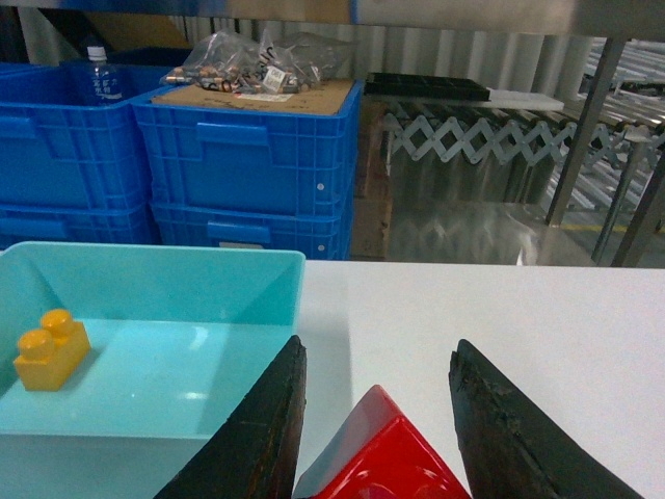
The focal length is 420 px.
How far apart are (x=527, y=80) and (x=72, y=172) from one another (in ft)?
6.726

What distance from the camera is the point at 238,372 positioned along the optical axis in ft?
1.419

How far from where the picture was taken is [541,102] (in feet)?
5.433

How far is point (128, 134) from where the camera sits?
2.030ft

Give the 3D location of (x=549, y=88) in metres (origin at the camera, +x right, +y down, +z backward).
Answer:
(1.040, -0.843, -2.034)

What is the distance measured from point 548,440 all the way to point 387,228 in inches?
41.78

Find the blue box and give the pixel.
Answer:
(156, 272)

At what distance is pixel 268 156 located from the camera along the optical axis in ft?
2.038

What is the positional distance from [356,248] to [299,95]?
0.467 metres

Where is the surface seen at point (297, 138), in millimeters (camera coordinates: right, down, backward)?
(-57, -175, -603)

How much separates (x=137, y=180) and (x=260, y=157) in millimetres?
204

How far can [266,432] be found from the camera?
0.069 meters

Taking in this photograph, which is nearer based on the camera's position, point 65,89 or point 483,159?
point 65,89

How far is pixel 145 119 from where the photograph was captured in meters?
0.612

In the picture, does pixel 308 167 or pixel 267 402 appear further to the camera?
pixel 308 167

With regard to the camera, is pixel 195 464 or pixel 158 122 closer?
pixel 195 464

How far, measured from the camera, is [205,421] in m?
0.381

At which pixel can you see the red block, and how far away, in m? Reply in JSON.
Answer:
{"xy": [379, 452], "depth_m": 0.081}

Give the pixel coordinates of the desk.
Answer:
(488, 301)

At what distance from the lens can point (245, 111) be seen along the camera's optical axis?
0.597m
